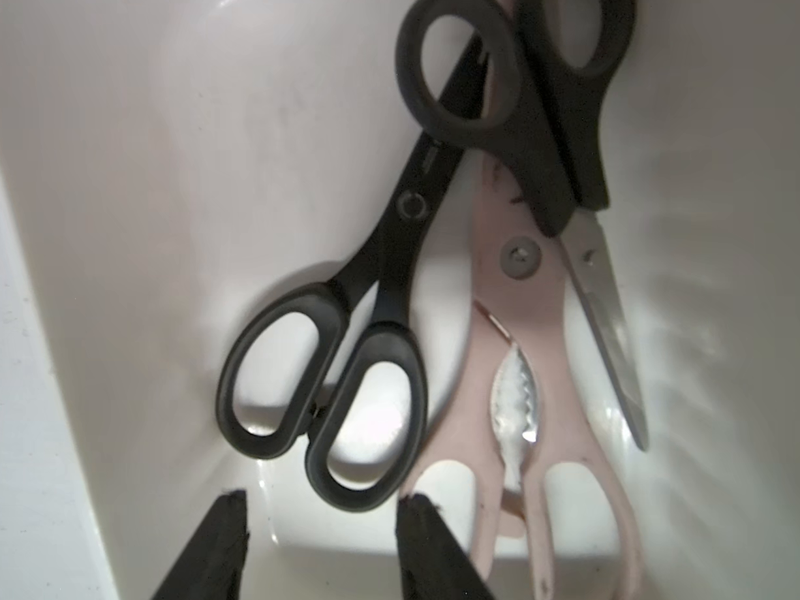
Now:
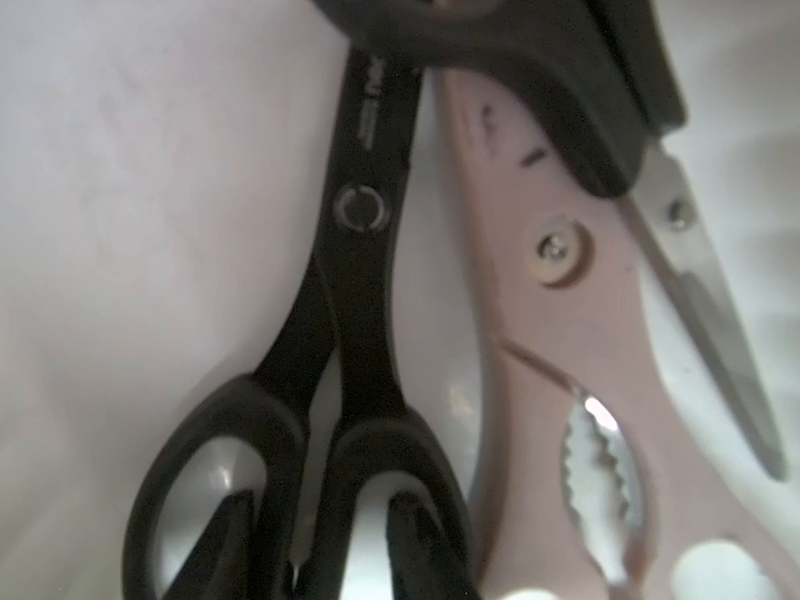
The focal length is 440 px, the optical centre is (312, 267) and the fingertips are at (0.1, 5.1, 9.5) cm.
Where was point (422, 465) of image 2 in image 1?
[408, 365]
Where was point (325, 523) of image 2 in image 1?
[342, 385]
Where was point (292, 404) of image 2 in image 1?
[342, 306]
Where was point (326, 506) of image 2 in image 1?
[346, 374]
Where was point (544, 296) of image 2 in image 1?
[506, 280]
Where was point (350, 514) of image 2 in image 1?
[358, 383]
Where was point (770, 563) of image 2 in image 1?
[606, 485]
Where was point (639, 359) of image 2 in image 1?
[554, 333]
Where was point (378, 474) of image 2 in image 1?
[381, 363]
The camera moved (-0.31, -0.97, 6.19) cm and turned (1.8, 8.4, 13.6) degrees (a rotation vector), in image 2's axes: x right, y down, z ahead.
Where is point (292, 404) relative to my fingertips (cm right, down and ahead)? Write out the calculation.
Same point in image 1: (342, 306)
Lens distortion: small
With the camera's turn undone = (342, 306) rotated by (-1.8, -8.4, -13.6) degrees = (288, 319)
Shift in y = 319 - 404 = -85 px
Pixels from centre = 319 - 267 = 52 px
Depth = (focal length * move down - pixels from centre * move ahead) / shift = (440 * (-0.97) - 52 * 6.19) / (-85) = (-426.8 - 321.88) / (-85) = -748.68 / (-85) = 8.8 cm
Right of the camera = (x - centre x) * depth / focal length = (292 - 312) * 8.8 / 440 = -0.4 cm
Down from the camera = (y - centre y) * depth / focal length = (404 - 267) * 8.8 / 440 = 2.7 cm
Offset = (right, down, depth) - fingertips = (-0.4, 2.7, 8.8) - (0.1, 5.1, 9.5) = (-0.5, -2.4, -0.7) cm
If I closed now, would that point be between the fingertips? no
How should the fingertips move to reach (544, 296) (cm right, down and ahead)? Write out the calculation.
Same point in image 1: (506, 280)
Lens distortion: small
With the camera's turn undone = (506, 280) rotated by (-1.8, -8.4, -13.6) degrees = (433, 256)
Shift in x = 433 - 544 = -111 px
Pixels from centre = 433 - 312 = 121 px
Depth = (focal length * move right - pixels from centre * move ahead) / shift = (440 * (-0.31) - 121 * 6.19) / (-111) = (-136.4 - 748.99) / (-111) = -885.39 / (-111) = 8.0 cm
Right of the camera = (x - centre x) * depth / focal length = (544 - 312) * 8.0 / 440 = 4.2 cm
Down from the camera = (y - centre y) * depth / focal length = (296 - 267) * 8.0 / 440 = 0.5 cm
Offset = (right, down, depth) - fingertips = (4.2, 0.5, 8.0) - (0.1, 5.1, 9.5) = (4.1, -4.6, -1.5) cm
If I closed now, would that point be between the fingertips? no
